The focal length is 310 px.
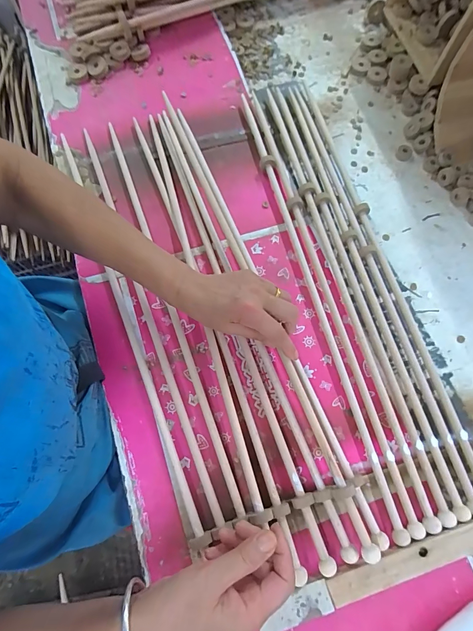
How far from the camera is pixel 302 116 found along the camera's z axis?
575 millimetres

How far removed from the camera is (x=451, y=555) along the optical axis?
12.04 inches

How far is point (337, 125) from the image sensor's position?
575 millimetres

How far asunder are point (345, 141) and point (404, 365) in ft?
1.270

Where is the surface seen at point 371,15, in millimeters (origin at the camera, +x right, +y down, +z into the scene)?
(257, -557, 658)

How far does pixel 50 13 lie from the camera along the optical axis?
697 millimetres

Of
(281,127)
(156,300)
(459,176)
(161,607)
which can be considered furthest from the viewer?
(281,127)

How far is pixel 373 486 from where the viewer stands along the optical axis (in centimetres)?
35.0

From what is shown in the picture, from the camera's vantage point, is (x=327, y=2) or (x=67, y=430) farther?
(x=327, y=2)

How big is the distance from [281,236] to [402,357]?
24.8 cm

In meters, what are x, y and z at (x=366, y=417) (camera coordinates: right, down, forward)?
(0.166, 0.133, 0.381)

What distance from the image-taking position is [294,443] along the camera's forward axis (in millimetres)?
372

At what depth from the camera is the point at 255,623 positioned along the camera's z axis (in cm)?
22.5

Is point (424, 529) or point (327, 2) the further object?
point (327, 2)

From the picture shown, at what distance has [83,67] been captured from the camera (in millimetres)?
619

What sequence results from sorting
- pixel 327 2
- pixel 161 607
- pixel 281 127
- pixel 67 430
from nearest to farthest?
pixel 161 607, pixel 67 430, pixel 281 127, pixel 327 2

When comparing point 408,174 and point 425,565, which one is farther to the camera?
point 408,174

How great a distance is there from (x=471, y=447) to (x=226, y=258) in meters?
0.406

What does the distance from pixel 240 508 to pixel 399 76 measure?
28.98 inches

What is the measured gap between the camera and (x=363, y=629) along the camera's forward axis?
0.296 m

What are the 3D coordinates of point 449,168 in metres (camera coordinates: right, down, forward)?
(0.336, -0.224, 0.512)

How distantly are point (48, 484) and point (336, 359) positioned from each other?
35.2 centimetres

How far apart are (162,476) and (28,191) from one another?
0.341 m
